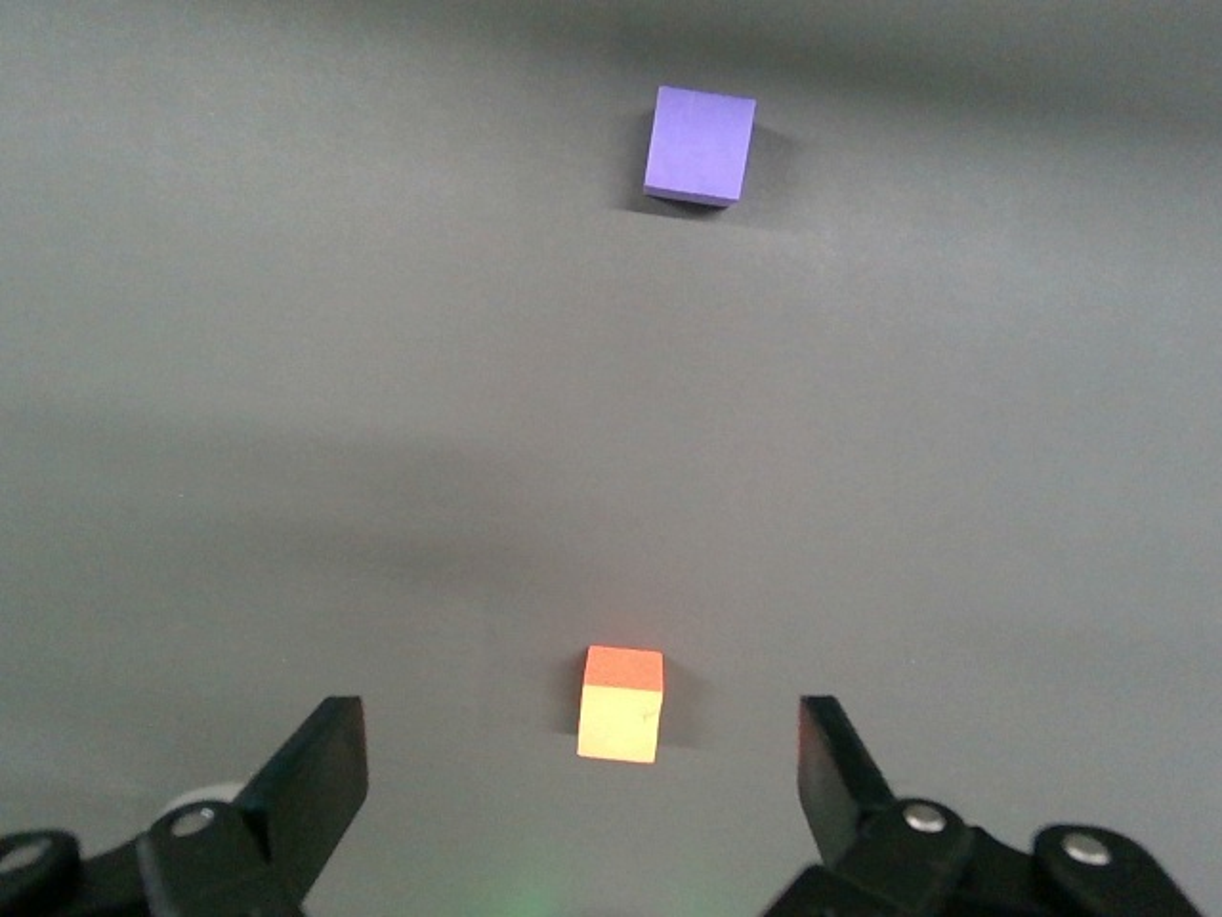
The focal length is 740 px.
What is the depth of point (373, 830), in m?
0.66
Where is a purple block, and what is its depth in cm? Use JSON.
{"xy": [701, 128], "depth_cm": 46.0}
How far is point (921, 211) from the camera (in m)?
0.52
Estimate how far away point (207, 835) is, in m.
0.10
